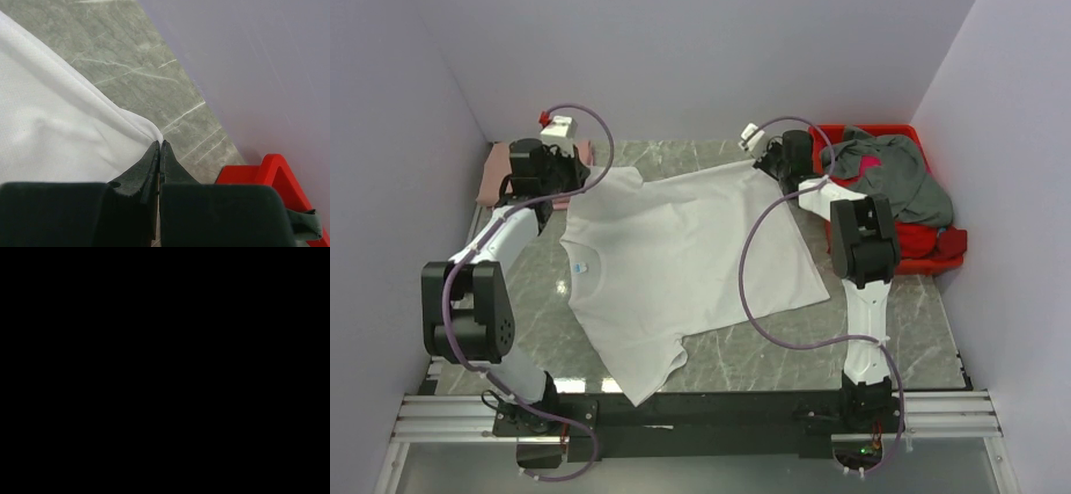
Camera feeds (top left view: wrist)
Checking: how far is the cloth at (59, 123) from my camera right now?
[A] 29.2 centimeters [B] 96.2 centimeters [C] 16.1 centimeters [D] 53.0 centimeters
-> [C] 16.1 centimeters
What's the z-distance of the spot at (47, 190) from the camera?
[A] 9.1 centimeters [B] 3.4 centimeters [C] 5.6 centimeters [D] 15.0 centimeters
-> [B] 3.4 centimeters
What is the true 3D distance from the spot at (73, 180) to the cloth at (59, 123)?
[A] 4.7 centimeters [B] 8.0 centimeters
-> [A] 4.7 centimeters
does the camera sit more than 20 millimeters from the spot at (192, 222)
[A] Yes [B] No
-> [A] Yes
